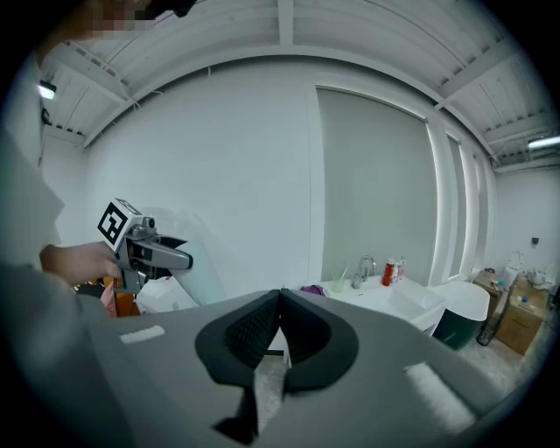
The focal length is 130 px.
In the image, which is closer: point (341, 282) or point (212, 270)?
point (212, 270)

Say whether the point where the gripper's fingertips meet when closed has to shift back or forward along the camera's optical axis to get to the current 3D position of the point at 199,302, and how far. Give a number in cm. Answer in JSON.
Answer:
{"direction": "forward", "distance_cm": 8.1}

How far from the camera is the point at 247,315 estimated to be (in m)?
0.064

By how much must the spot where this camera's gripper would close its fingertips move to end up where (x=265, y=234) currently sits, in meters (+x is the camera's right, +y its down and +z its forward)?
(-0.087, 0.013, 0.732)

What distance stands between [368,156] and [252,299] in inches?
52.25

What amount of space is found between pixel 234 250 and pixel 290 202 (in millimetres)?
484

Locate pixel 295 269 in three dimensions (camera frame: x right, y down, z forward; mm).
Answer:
(99, 302, 851)

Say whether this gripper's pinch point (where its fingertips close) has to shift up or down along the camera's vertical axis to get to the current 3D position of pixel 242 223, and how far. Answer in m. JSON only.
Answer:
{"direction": "up", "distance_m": 0.053}

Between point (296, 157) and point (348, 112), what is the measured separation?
2.635ft

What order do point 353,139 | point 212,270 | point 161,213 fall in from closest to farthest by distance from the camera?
point 212,270 → point 161,213 → point 353,139

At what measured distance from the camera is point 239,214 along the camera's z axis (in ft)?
2.729

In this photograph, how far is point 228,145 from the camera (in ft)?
2.624

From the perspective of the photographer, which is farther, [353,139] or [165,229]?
[353,139]

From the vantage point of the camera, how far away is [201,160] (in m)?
0.806

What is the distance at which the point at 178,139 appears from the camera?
79.2cm

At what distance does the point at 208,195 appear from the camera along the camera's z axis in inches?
32.41

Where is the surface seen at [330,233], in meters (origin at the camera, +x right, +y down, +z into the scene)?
(0.383, 0.073, 0.980)

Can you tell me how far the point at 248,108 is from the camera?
78.0 centimetres

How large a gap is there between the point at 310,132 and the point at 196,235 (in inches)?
42.00

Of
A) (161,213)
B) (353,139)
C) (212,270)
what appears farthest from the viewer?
(353,139)

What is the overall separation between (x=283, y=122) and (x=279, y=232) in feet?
2.499

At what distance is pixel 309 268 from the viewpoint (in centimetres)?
85.0

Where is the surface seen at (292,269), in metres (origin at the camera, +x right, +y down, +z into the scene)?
(0.082, 0.307, 0.851)

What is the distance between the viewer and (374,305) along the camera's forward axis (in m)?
0.731

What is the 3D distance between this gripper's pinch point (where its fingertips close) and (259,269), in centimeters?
80.1

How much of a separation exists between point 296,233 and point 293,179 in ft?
1.115
